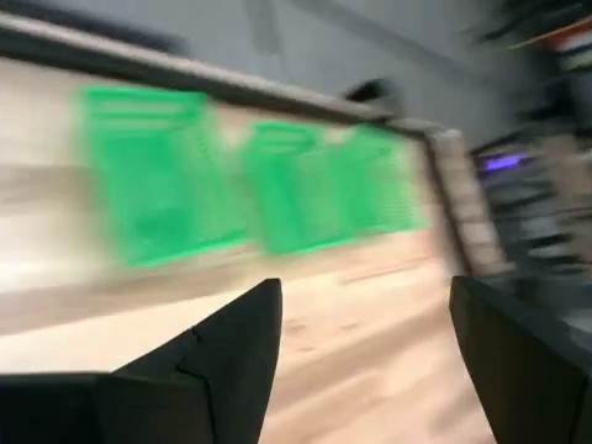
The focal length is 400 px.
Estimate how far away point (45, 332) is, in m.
0.295
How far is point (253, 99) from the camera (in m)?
0.518
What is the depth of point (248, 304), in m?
0.087
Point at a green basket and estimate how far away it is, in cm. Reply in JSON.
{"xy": [154, 147], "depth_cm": 40.3}
